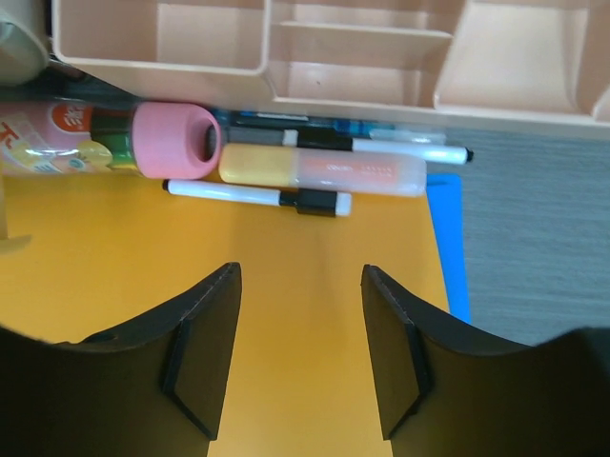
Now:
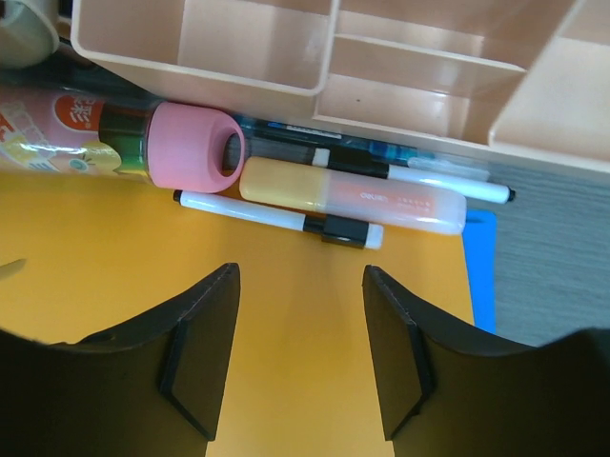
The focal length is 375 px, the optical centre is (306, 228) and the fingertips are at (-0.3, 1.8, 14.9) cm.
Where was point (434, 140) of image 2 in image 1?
[386, 109]
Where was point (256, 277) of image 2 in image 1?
[243, 253]
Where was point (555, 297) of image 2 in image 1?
[526, 249]
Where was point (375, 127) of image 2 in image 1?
[329, 102]
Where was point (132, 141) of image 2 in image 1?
[119, 138]
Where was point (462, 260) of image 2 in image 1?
[429, 220]
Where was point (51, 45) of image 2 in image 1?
[42, 61]
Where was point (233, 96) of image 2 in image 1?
[203, 89]
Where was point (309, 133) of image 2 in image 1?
[278, 118]
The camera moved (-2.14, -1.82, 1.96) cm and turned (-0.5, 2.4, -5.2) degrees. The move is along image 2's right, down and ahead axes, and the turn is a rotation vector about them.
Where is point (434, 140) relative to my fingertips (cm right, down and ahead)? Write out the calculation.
Match in image 1: (386, 109)
Lens distortion: small
With the camera's turn undone = (386, 109) rotated by (0.5, -2.4, 5.2) degrees = (380, 113)
Disparity in x = 380 − 434 = -54 px
Pixels from centre = 380 − 306 = 74 px
Depth = (focal length × move right − pixels from centre × move ahead) / disparity = (375 × (-2.14) − 74 × 1.96) / (-54) = (-802.5 − 145.04) / (-54) = -947.54 / (-54) = 17.5 cm
Right of the camera = (x − centre x) × depth / focal length = (434 − 306) × 17.5 / 375 = 6.0 cm
Down from the camera = (y − centre y) × depth / focal length = (140 − 228) × 17.5 / 375 = -4.1 cm
From the fingertips = (right, down, depth) − fingertips = (6.0, -4.1, 17.5) − (-0.3, 1.8, 14.9) = (6.3, -5.9, 2.6) cm
Between the fingers? no
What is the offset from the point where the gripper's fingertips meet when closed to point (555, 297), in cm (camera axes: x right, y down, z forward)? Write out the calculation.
Match in image 1: (526, 249)
Lens distortion: small
With the camera's turn undone = (526, 249) rotated by (0.5, -2.4, 5.2) degrees = (503, 264)
Disparity in x = 503 − 555 = -52 px
Pixels from centre = 503 − 306 = 197 px
Depth = (focal length × move right − pixels from centre × move ahead) / disparity = (375 × (-2.14) − 197 × 1.96) / (-52) = (-802.5 − 386.12) / (-52) = -1188.62 / (-52) = 22.9 cm
Right of the camera ≈ 15.4 cm
Down from the camera ≈ 4.3 cm
From the fingertips = (right, down, depth) − fingertips = (15.4, 4.3, 22.9) − (-0.3, 1.8, 14.9) = (15.7, 2.5, 8.0) cm
Between the fingers? no
